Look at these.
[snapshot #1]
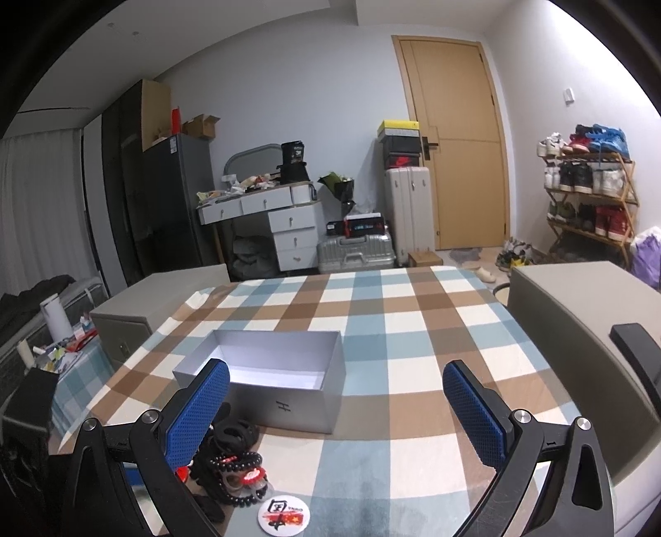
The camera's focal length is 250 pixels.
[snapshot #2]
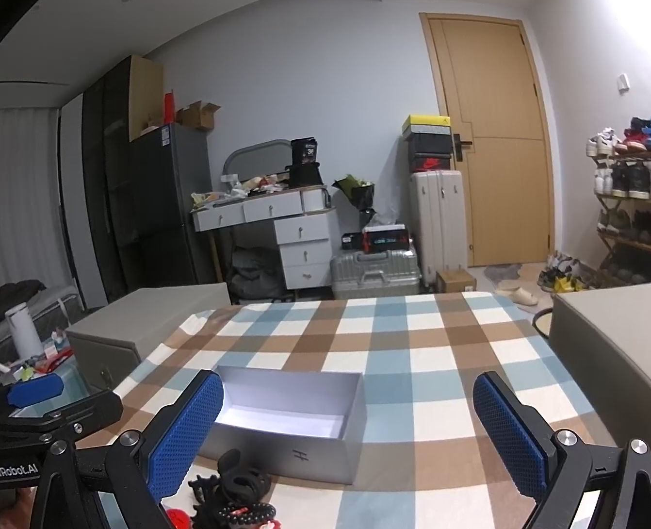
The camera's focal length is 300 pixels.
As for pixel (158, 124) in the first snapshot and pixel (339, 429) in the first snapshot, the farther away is pixel (158, 124) in the first snapshot.
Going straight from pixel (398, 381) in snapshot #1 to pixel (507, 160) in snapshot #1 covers 2.4 m.
